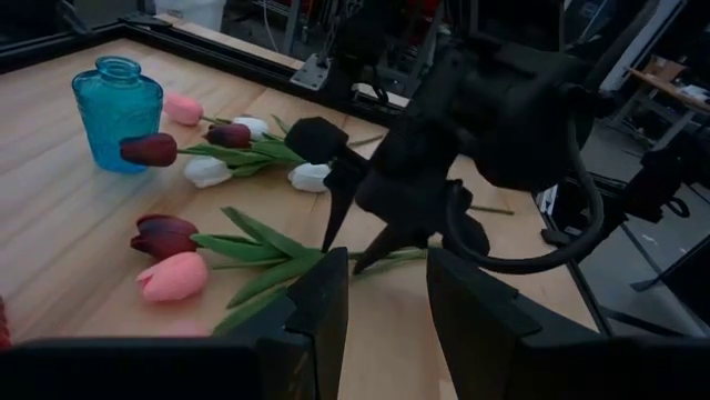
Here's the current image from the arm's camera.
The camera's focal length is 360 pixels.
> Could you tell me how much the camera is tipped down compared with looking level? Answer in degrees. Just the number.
36
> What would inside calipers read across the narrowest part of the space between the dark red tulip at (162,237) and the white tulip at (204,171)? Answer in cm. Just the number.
8
